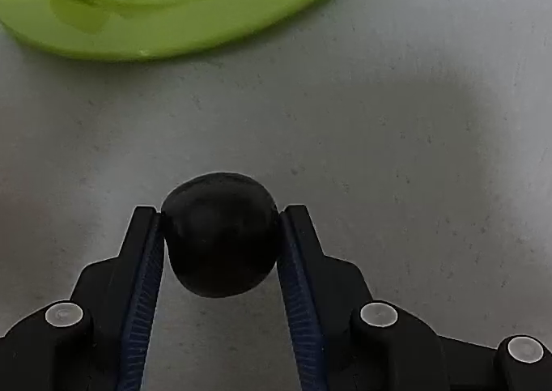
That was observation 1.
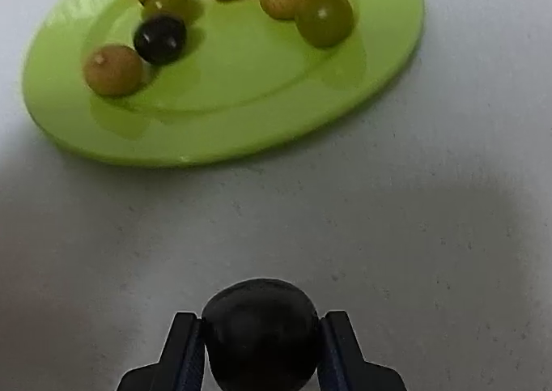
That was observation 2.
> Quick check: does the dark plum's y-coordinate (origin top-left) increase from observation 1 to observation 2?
yes
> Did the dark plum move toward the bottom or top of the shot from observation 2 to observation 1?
top
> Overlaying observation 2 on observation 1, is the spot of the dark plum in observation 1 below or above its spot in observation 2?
above
